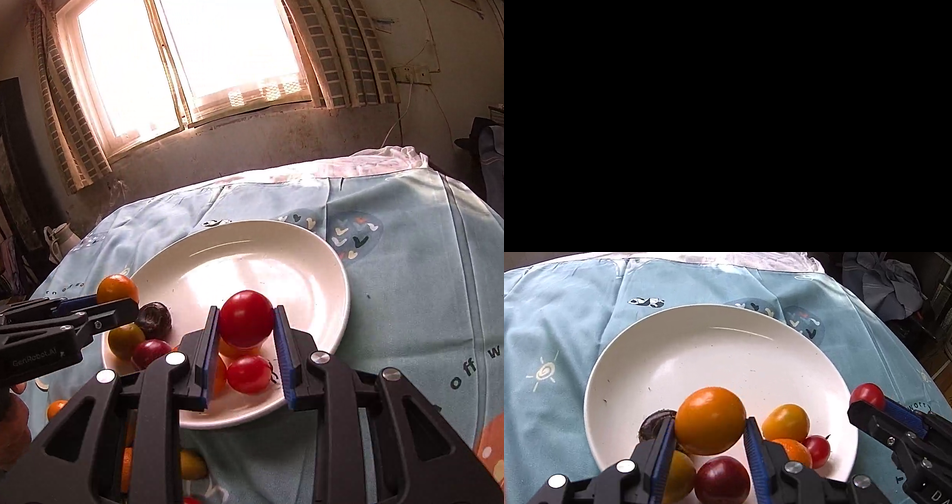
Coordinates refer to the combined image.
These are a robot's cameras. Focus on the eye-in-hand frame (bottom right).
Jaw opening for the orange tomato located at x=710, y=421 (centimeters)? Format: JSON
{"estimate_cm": 3.5}
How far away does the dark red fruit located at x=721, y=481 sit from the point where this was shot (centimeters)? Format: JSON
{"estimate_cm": 13.7}
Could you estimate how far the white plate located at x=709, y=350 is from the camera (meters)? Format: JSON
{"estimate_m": 0.264}
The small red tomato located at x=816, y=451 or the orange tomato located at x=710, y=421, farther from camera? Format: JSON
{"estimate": "small red tomato"}
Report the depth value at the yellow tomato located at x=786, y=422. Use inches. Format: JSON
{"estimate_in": 7.0}
